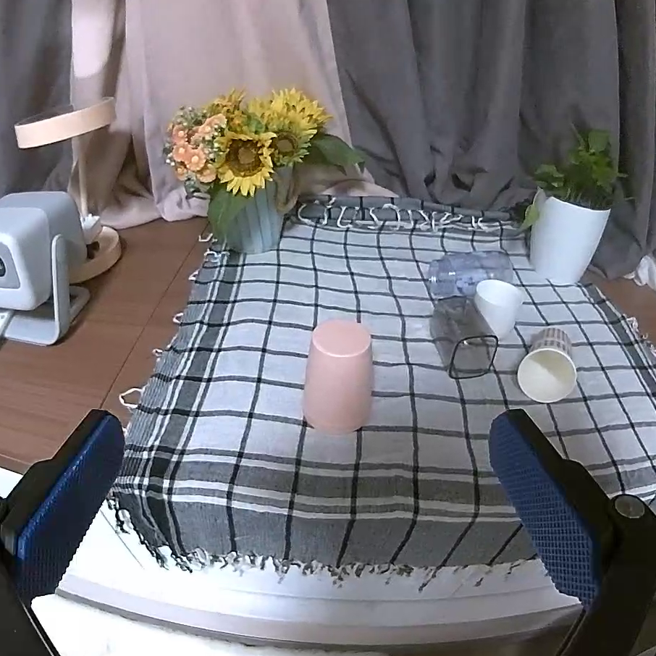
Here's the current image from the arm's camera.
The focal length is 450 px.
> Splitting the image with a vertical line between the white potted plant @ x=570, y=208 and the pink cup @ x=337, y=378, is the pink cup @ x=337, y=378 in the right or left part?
left
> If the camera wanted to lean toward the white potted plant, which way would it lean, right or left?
right
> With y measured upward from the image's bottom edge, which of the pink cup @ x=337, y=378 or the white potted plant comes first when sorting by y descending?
the white potted plant
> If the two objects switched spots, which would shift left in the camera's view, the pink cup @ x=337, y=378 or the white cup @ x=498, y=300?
the white cup
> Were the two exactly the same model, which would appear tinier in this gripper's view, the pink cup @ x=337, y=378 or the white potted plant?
the white potted plant
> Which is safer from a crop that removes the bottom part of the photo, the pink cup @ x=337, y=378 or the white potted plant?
the white potted plant
